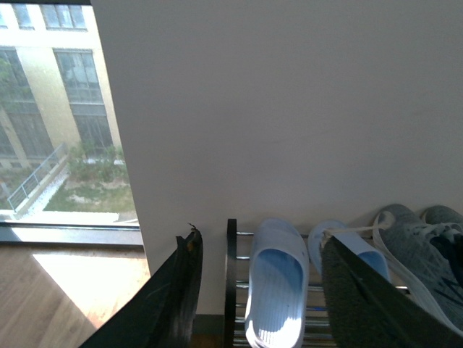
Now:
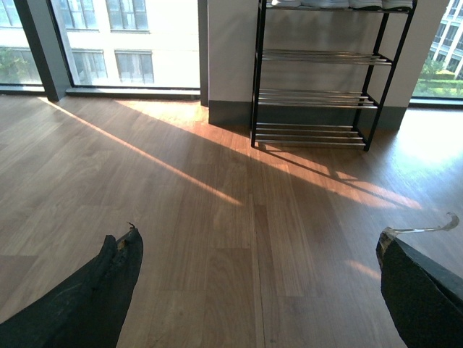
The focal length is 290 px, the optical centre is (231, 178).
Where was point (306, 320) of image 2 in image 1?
out of view
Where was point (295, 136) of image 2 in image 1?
hidden
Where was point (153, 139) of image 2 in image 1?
hidden
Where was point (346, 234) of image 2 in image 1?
hidden
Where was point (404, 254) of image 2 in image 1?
on the gripper
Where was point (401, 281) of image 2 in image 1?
on the gripper
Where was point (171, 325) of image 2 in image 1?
out of view
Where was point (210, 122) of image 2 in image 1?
hidden
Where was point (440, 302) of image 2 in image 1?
on the gripper
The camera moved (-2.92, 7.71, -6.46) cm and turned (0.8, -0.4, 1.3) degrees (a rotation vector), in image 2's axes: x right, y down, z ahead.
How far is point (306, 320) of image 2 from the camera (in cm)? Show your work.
In image 1: out of view, so can't triangulate
Depth: about 58.5 cm
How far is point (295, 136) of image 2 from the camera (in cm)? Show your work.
In image 1: hidden, so can't triangulate
Depth: about 127.5 cm
